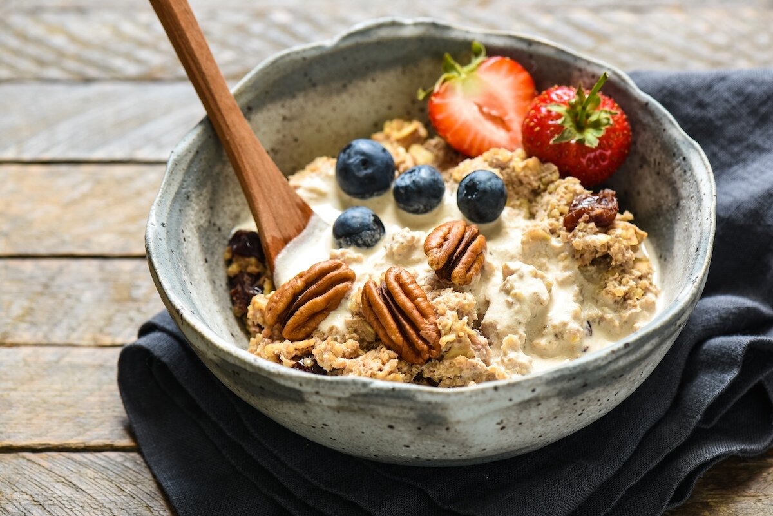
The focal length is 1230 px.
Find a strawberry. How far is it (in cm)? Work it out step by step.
Pixel: (480, 102)
Endpoints: (434, 128), (529, 74)
Span in the image = √((529 - 434)² + (128 - 74)²) = 109 px
Actual span ≈ 3.3 cm
Depth = focal length × actual span / span in the image = 1230 × 3.3 / 109 = 37.2 cm
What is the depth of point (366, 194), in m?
0.359
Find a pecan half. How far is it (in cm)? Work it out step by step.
Pixel: (402, 316)
Endpoints: (382, 281), (428, 359)
Span in the image = √((428 - 382)² + (359 - 281)²) = 91 px
Actual span ≈ 2.3 cm
Depth = focal length × actual span / span in the image = 1230 × 2.3 / 91 = 31.1 cm
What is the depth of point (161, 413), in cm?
34.9
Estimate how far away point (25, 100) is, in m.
0.460
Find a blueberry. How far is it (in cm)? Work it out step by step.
Pixel: (364, 169)
Endpoints: (344, 147), (384, 191)
Span in the image = √((384 - 344)² + (191 - 147)²) = 59 px
Actual span ≈ 1.7 cm
Depth = focal length × actual span / span in the image = 1230 × 1.7 / 59 = 35.4 cm
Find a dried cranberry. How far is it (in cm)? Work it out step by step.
Pixel: (592, 209)
Endpoints: (563, 218), (617, 201)
Span in the image = √((617 - 563)² + (218 - 201)²) = 57 px
Actual span ≈ 1.5 cm
Depth = focal length × actual span / span in the image = 1230 × 1.5 / 57 = 32.4 cm
